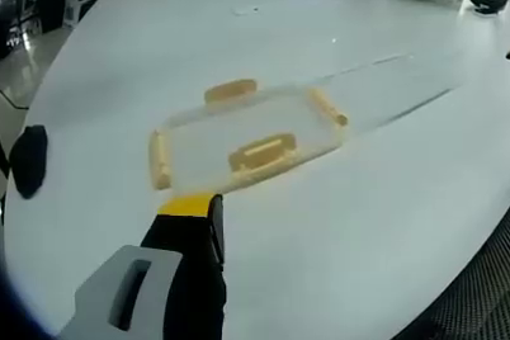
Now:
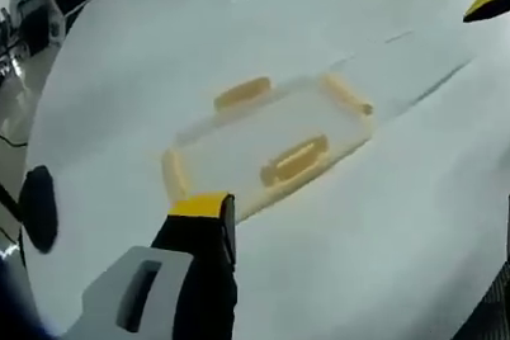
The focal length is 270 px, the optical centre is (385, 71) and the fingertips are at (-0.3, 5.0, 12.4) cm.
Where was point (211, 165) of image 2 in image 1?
[190, 147]
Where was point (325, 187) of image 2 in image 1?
[288, 181]
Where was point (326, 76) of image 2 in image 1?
[312, 89]
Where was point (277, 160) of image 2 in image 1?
[245, 148]
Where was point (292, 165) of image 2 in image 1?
[258, 156]
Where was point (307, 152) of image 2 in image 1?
[274, 147]
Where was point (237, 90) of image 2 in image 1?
[226, 87]
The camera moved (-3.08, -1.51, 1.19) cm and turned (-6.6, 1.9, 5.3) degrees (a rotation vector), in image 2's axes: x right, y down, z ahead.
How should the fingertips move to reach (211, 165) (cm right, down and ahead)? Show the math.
Same point in image 1: (190, 147)
Lens distortion: too large to triangulate
Depth by eye ≈ 18.4 cm
Right of the camera ≈ -14.7 cm
Down from the camera ≈ 8.0 cm
Offset = (right, down, depth) - fingertips = (-14.7, 8.0, 18.4) - (-0.3, 5.0, 12.4) = (-14.4, 3.0, 6.0) cm
Between the fingers? no
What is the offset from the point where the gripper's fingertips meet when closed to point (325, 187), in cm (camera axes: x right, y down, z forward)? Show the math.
Same point in image 1: (288, 181)
Lens distortion: too large to triangulate
Depth by eye ≈ 19.1 cm
Right of the camera ≈ -4.6 cm
Down from the camera ≈ 8.9 cm
Offset = (right, down, depth) - fingertips = (-4.6, 8.9, 19.1) - (-0.3, 5.0, 12.4) = (-4.3, 3.9, 6.7) cm
Between the fingers? no
